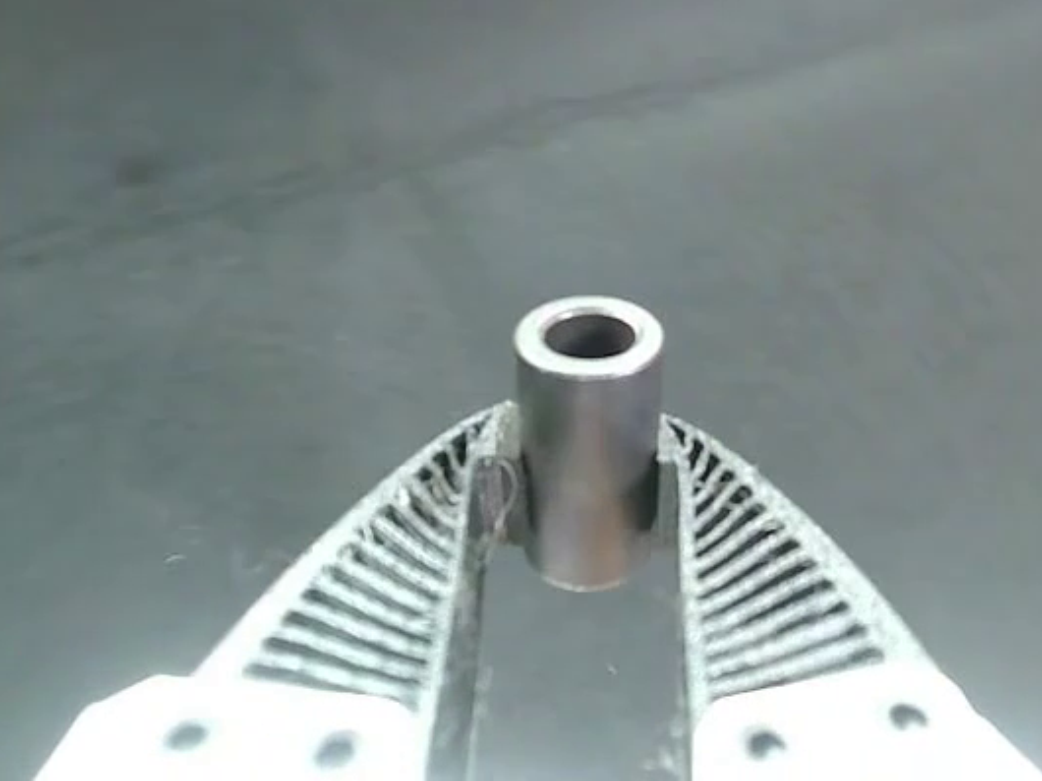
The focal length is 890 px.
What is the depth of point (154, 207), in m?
0.32
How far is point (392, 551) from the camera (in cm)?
10.2
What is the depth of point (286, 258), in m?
0.32
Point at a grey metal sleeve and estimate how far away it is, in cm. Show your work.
Location: (584, 429)
Edges: (581, 591), (590, 296)
Size in pixels = √((590 - 581)² + (591 - 296)²) = 295 px
Physical size ≈ 4.3 cm
Distance = focal length · physical size / size in pixels = 890 · 4.3 / 295 = 13.0 cm
